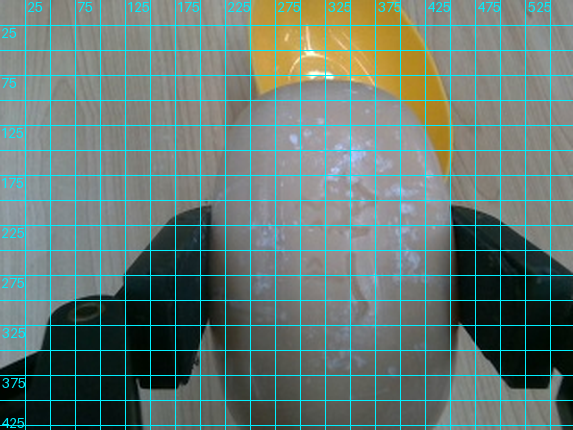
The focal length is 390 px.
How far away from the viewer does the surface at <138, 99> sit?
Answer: 20.9 centimeters
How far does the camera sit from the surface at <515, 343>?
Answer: 7.0 centimeters
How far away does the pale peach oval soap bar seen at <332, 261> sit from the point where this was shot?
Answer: 7.3 centimeters
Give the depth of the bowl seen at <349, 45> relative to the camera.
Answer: 18.2 centimeters
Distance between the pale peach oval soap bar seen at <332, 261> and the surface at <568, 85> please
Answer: 24.3 centimeters
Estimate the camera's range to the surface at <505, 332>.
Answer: 7.2 centimeters
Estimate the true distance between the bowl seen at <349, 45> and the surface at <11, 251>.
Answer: 18.7 centimeters
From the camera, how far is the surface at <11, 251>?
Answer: 18.6 centimeters
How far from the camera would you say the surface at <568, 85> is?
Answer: 23.0 centimeters
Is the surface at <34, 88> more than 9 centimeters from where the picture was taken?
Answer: Yep
